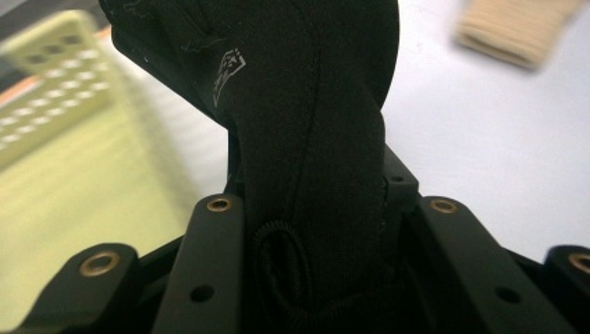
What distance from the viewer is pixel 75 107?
0.27 meters

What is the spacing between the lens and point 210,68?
94mm

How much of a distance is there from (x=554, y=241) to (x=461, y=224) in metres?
0.20

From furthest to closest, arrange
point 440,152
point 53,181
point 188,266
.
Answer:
point 53,181 > point 440,152 > point 188,266

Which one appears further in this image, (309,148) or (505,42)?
(505,42)

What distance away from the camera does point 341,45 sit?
0.08 metres

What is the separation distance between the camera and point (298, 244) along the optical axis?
2.85 inches

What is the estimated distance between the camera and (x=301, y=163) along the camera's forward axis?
77mm

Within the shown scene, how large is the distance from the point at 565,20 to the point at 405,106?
14.7 centimetres

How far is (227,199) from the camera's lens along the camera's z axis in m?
0.08

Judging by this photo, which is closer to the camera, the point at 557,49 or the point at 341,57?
the point at 341,57

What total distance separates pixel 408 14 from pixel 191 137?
0.23 meters

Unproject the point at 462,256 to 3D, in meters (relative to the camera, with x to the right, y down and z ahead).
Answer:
(0.034, 0.018, 0.060)

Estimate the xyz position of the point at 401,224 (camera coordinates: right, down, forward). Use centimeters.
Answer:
(2.9, 1.6, 8.2)

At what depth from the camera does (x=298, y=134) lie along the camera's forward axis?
0.08 m

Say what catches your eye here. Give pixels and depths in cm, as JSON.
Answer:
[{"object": "black glove", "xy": [306, 125], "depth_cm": 7.8}]

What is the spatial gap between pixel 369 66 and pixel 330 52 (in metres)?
0.01

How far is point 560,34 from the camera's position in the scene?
0.819 ft
